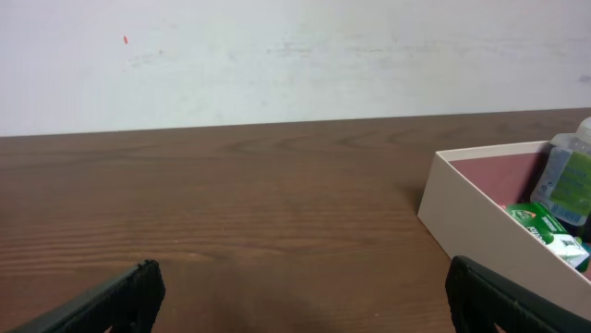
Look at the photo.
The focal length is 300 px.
- Estimate the distance from the fingertips to the green packet.
- The Euclidean distance from the gripper fingertips to the green packet is 340 millimeters.
- Please say whether the bottle lies to the right of the robot's hand. True or false?
- true
- If the gripper moves 400 millimeters in the direction it points, is it still short of the bottle, or not? True or false?
- false
